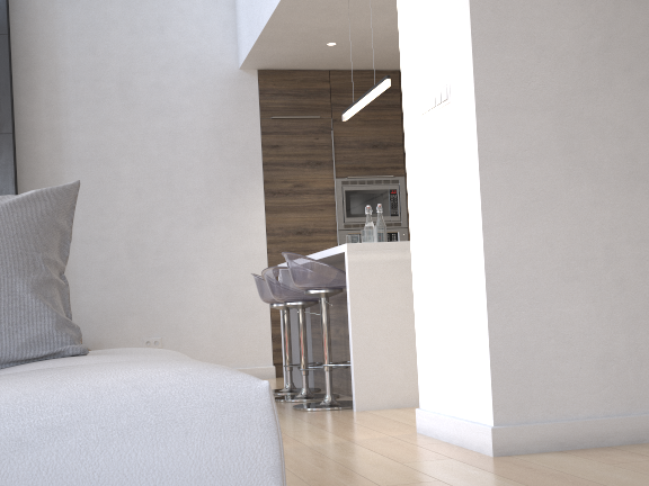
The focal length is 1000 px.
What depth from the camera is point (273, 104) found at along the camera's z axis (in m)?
8.15

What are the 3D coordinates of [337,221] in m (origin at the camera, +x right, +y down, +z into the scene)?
(0.11, -0.18, 8.19)

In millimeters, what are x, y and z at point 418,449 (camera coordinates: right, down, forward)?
(336, 737, 3533)

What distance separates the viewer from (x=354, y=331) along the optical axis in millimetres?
5021

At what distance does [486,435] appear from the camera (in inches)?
131

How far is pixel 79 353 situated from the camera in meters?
2.12

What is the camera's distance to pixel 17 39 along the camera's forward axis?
772cm

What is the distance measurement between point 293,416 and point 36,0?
448cm

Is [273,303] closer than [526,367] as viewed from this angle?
No

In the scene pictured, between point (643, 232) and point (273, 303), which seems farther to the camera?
point (273, 303)

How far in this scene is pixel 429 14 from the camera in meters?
3.76

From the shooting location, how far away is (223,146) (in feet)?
26.3

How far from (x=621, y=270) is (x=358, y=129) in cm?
502

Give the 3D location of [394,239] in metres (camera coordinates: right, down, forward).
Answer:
(0.58, -0.03, 8.31)

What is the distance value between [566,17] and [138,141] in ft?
16.3

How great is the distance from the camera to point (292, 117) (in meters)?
8.17

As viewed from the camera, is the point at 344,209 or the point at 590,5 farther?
the point at 344,209

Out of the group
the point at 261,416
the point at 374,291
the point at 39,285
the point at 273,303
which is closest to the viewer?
the point at 261,416

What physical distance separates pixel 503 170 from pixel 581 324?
23.2 inches

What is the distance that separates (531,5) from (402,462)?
161cm

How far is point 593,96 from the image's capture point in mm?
3469

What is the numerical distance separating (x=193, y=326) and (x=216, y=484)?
6.42m

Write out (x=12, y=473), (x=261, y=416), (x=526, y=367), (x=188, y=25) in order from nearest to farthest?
1. (x=12, y=473)
2. (x=261, y=416)
3. (x=526, y=367)
4. (x=188, y=25)
